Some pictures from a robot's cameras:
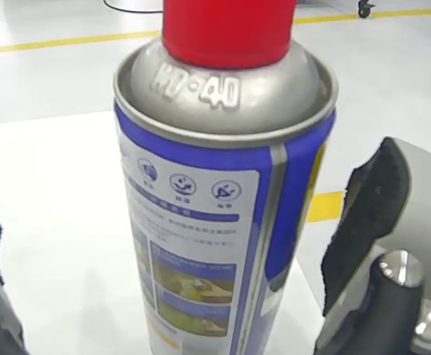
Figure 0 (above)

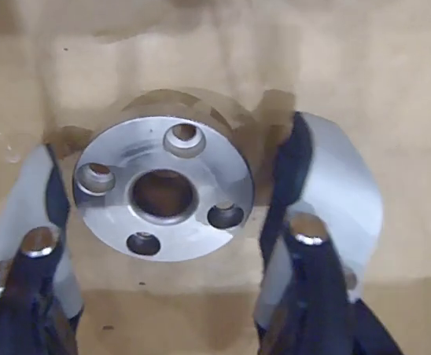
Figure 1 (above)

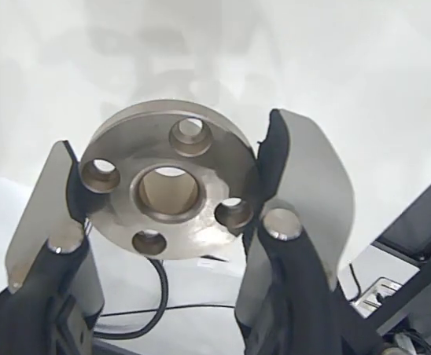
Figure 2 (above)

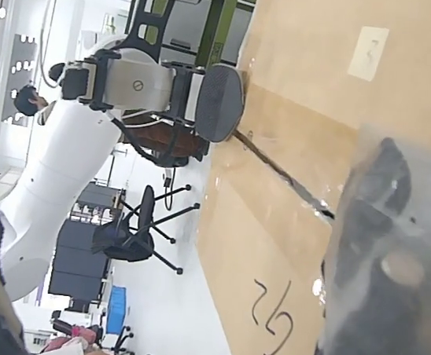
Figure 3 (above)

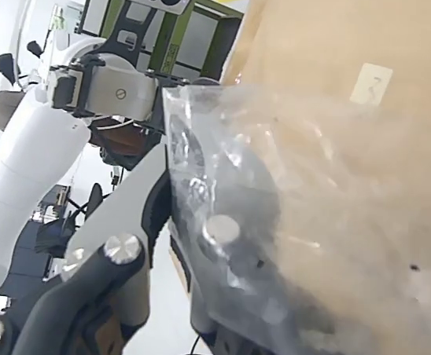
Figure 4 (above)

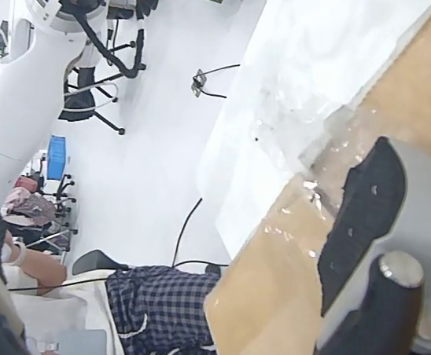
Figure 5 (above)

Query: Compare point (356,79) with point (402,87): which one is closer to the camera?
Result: point (402,87)
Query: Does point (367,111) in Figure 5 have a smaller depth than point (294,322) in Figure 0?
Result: yes
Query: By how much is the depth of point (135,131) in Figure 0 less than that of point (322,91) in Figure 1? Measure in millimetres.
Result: 29 millimeters
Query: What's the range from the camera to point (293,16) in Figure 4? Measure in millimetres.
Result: 233 millimeters
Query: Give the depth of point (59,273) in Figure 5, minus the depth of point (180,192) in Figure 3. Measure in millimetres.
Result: -2611 millimeters
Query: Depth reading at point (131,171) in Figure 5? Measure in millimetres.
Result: 2727 millimeters
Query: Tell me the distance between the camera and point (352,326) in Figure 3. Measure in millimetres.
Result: 75 millimeters
